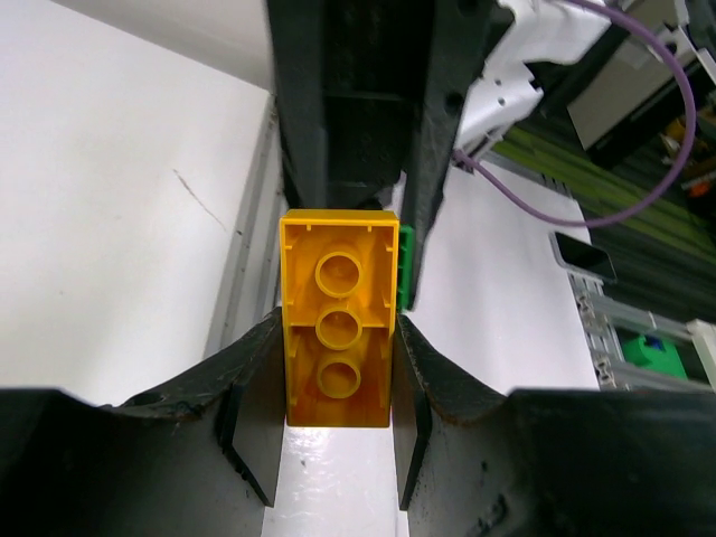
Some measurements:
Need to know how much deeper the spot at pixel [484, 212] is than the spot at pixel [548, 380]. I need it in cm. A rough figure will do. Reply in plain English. From the camera, the spot at pixel [484, 212] is more distant than the spot at pixel [548, 380] by 14 cm.
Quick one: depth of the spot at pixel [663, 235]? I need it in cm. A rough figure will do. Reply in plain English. The estimated depth of the spot at pixel [663, 235] from the camera is 318 cm.
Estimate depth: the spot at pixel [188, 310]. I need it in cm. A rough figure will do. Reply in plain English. Along the camera's viewing axis, the spot at pixel [188, 310] is 45 cm out.
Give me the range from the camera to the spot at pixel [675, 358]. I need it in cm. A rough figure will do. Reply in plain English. In this image, the depth of the spot at pixel [675, 358] is roughly 79 cm.
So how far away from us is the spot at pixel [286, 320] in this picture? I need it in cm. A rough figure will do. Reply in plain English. From where the picture was taken, the spot at pixel [286, 320] is about 12 cm away.
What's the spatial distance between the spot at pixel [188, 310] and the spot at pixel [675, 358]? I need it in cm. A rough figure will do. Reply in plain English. Between the spot at pixel [188, 310] and the spot at pixel [675, 358], the distance is 83 cm.
